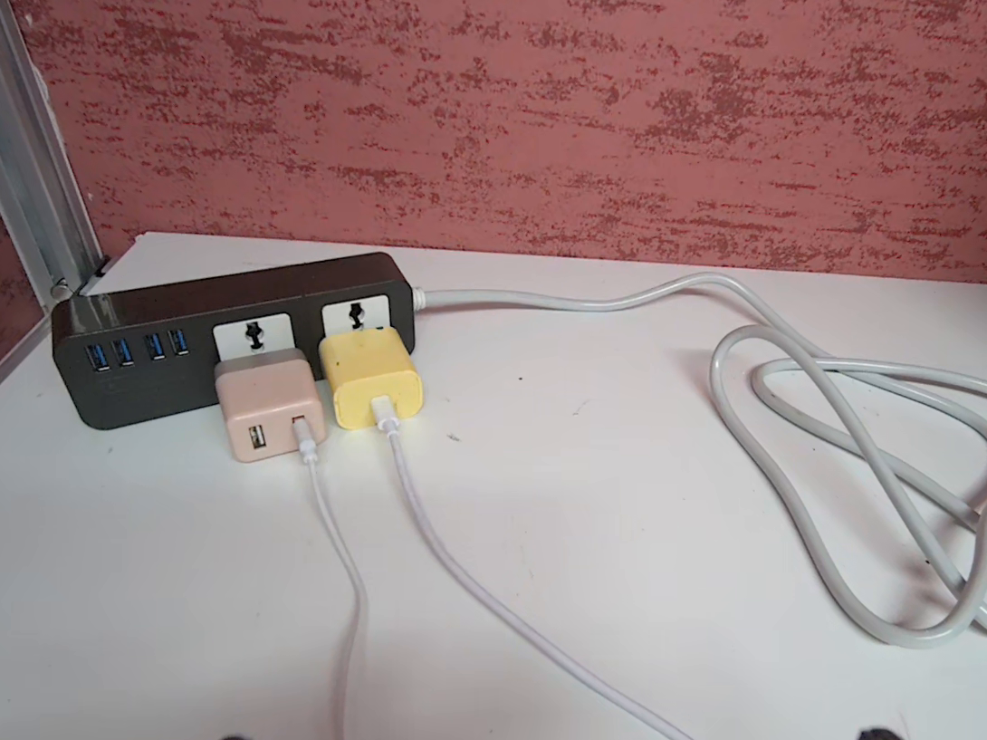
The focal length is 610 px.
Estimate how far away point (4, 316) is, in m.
0.389
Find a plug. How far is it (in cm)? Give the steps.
Location: (268, 395)
Edge pixels: (258, 355), (282, 453)
Span in pixels = sqrt((282 - 258)^2 + (453 - 355)^2) = 101 px
Physical span: about 4.6 cm
Depth = focal length * physical span / span in pixels = 610 * 4.6 / 101 = 27.8 cm
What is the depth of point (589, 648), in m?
0.228
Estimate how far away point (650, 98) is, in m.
0.406
